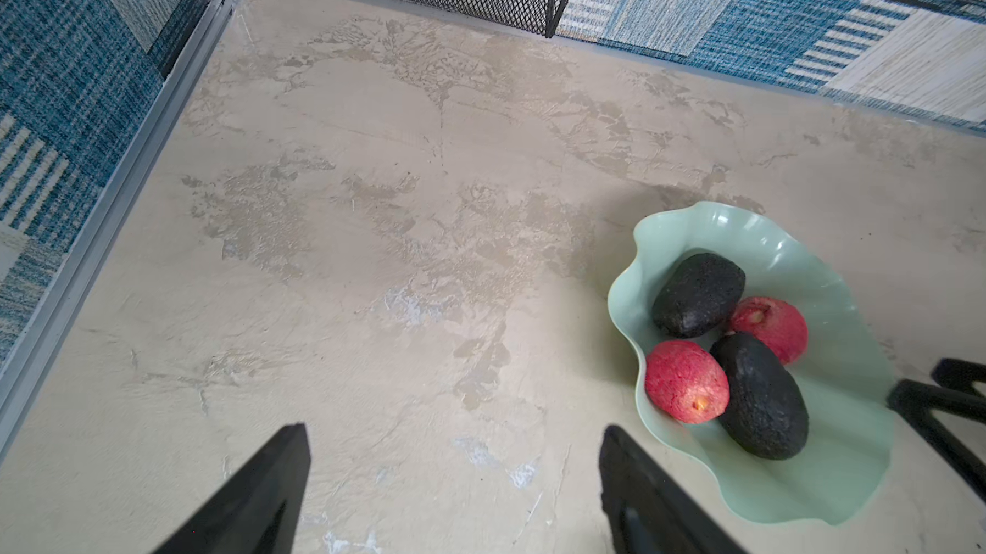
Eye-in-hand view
Prompt: If the image were cropped to keep only x >= width / 2, would the bowl at pixel (821, 484) be cut out? Format: JSON
Response: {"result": "no"}

Prompt: Which way, left or right, should you tell someone standing behind the camera and facing the same way to turn so the bowl at pixel (821, 484) is straight ahead? Format: JSON
Response: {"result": "right"}

